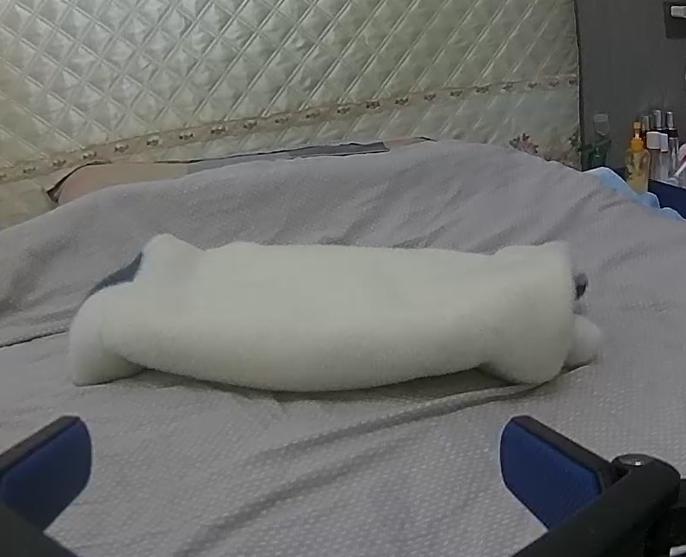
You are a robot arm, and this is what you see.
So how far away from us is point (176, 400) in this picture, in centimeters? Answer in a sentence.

Point (176, 400) sits 48 cm from the camera.

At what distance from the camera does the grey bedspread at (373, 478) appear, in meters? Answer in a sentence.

The grey bedspread at (373, 478) appears at a camera distance of 0.38 m.

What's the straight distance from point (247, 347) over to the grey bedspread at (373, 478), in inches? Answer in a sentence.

Measured in 3D, the distance from point (247, 347) to the grey bedspread at (373, 478) is 6 in.

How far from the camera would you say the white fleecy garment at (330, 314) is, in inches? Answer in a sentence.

The white fleecy garment at (330, 314) has a depth from the camera of 19 in.

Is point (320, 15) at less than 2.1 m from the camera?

Yes

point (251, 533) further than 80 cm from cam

No

